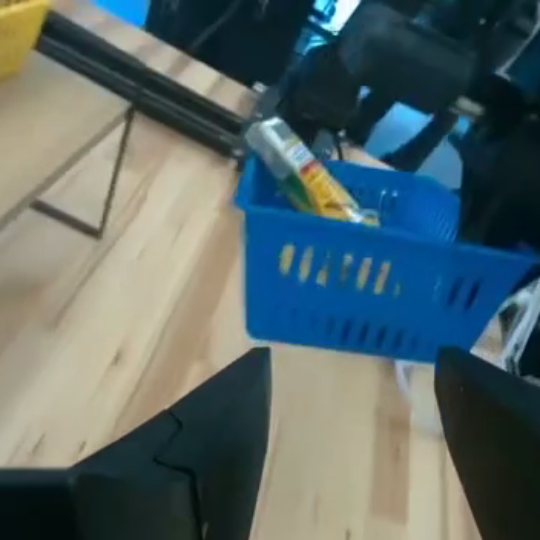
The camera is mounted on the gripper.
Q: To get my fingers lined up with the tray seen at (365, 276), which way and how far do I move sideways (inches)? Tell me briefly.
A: Looks like 0.3 in to the right.
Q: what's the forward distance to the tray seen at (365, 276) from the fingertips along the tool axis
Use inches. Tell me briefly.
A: 3.0 in along the approach axis.
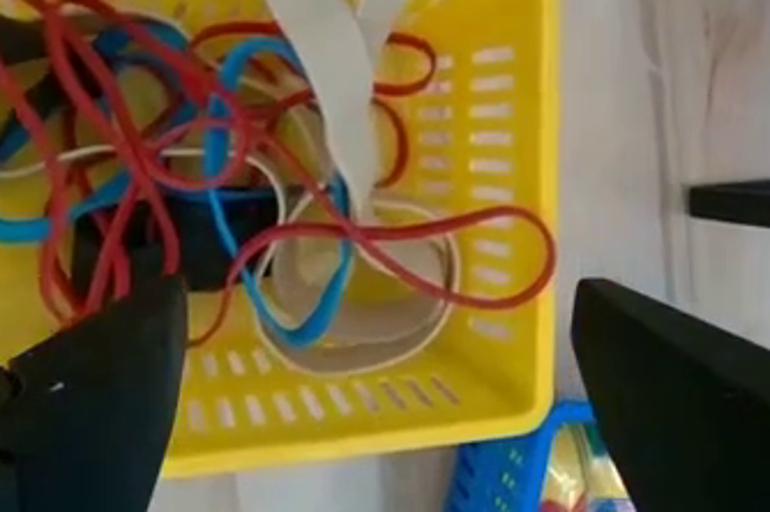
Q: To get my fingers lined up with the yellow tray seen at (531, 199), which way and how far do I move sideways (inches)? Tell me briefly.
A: Looks like 1.7 in to the right.
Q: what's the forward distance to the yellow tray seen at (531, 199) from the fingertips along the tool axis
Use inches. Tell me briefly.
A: 2.9 in along the approach axis.
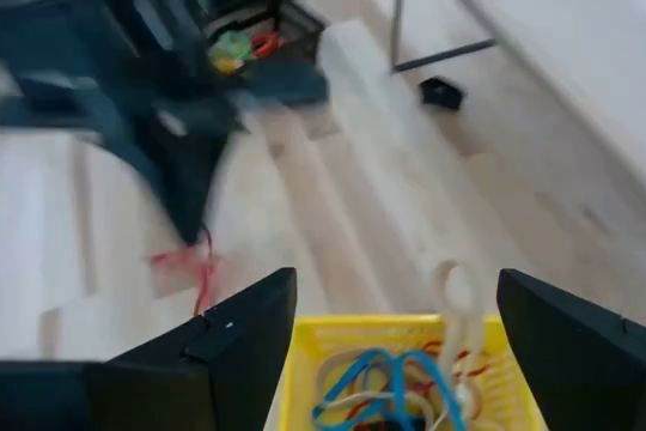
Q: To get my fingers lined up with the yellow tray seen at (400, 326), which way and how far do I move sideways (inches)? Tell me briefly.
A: Looks like 0.6 in to the right.
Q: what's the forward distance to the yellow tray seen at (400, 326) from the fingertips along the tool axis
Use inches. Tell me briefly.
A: 4.8 in along the approach axis.
